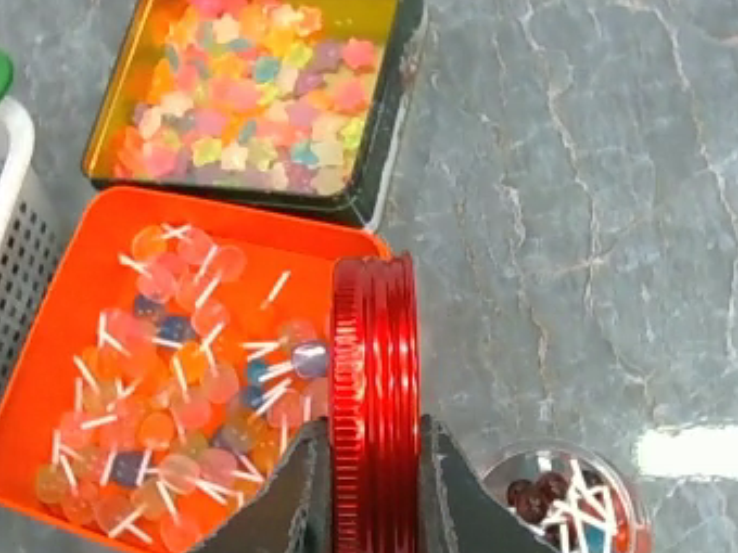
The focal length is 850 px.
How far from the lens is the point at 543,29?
516 mm

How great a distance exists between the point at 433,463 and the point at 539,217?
1.199ft

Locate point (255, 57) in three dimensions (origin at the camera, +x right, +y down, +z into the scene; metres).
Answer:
(-0.072, -0.138, 0.553)

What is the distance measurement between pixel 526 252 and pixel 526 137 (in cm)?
7.2

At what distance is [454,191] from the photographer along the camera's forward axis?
48.9 cm

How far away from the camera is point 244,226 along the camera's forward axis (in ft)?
1.58

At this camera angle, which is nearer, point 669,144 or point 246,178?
point 669,144

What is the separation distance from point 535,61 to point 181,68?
223 mm

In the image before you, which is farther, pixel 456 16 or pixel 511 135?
pixel 456 16

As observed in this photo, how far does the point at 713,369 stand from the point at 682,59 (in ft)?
0.60

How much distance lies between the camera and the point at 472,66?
0.52 m

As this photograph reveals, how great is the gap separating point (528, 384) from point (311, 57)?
0.820 feet

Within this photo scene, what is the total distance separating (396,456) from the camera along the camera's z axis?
0.414 ft

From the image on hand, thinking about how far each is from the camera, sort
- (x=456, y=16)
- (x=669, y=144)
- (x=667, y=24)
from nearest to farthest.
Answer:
(x=669, y=144) < (x=667, y=24) < (x=456, y=16)

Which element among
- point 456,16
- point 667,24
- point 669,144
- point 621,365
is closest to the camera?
point 621,365

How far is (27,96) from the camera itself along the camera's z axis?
0.61m

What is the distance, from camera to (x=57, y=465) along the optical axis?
1.576ft

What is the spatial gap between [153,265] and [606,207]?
0.26 metres

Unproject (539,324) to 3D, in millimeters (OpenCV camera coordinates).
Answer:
(90, 25, 446)

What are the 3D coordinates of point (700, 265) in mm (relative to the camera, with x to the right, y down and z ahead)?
(170, -5, 434)

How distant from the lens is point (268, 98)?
0.54 meters

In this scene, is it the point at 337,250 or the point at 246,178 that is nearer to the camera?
the point at 337,250

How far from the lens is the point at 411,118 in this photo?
517mm
